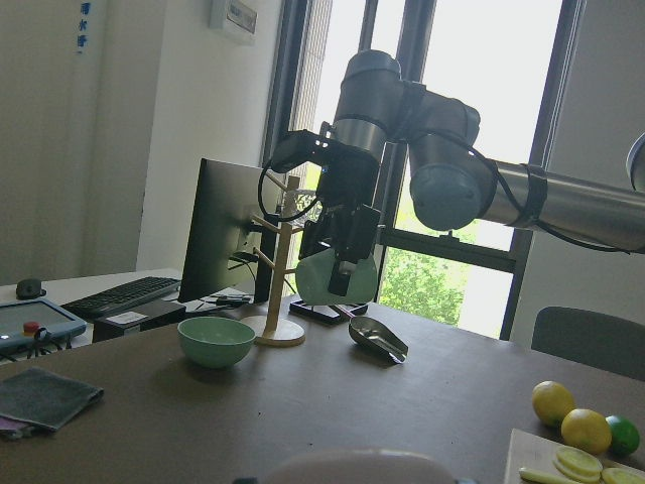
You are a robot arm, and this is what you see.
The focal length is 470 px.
From the spot at pixel [73, 147], how far is the spot at pixel [97, 189]?
(A) 237 mm
(B) 494 mm
=> A
From the spot at pixel [63, 383], how far is the spot at pixel [61, 353]?
(A) 68 mm
(B) 131 mm
=> B
From the spot at pixel [348, 281], how far is the spot at pixel [164, 135]?
(A) 2156 mm
(B) 1247 mm
=> A
i need the depth for the spot at pixel [348, 281]
(A) 286 mm
(B) 547 mm
=> B
depth check: the spot at pixel [97, 189] vs the spot at pixel [520, 349], which is farther
(A) the spot at pixel [520, 349]
(B) the spot at pixel [97, 189]
=> B
The spot at pixel [164, 135] — depth?
(A) 11120 mm
(B) 1137 mm
(C) 2432 mm
(D) 5200 mm
=> C
